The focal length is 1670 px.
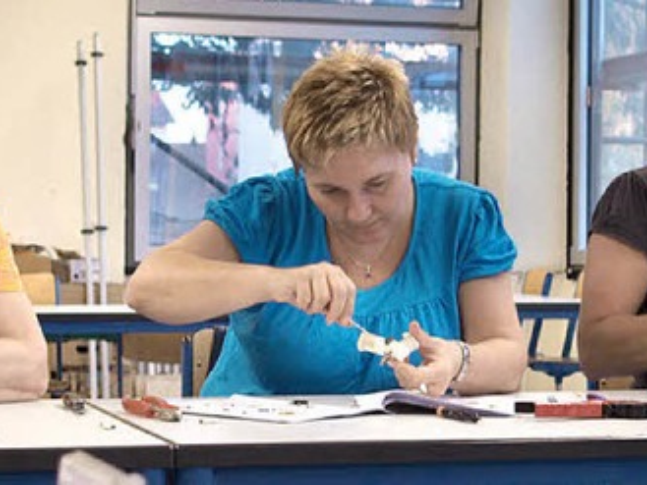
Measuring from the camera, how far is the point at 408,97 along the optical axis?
239cm

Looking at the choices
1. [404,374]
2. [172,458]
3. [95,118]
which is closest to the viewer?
[172,458]

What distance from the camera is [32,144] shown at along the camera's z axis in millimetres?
7967

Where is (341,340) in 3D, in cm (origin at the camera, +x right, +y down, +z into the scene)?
(3, 15, 248)

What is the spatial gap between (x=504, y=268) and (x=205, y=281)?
49 cm

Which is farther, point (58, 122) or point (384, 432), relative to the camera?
point (58, 122)

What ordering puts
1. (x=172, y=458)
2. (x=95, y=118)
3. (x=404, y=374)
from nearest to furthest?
1. (x=172, y=458)
2. (x=404, y=374)
3. (x=95, y=118)

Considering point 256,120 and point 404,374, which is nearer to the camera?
point 404,374

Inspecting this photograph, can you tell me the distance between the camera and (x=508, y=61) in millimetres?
8209

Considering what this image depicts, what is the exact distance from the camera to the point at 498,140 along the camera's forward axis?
8.35 metres

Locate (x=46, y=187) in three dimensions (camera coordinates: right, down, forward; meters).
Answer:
(-1.32, -0.26, 7.99)

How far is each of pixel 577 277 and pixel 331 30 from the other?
68.6 inches

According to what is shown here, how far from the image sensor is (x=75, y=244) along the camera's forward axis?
26.2ft

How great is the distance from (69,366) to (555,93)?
9.44 ft

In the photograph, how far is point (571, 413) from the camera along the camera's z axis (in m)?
2.14

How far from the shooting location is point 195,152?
325 inches

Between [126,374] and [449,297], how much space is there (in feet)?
17.5

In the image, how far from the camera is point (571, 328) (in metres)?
6.72

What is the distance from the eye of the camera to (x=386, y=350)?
234cm

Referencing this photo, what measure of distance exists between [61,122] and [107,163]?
0.29 metres

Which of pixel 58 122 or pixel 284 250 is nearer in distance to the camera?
pixel 284 250

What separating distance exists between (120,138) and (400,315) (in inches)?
227

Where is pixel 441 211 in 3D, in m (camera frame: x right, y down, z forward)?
(0.18, -0.05, 2.56)
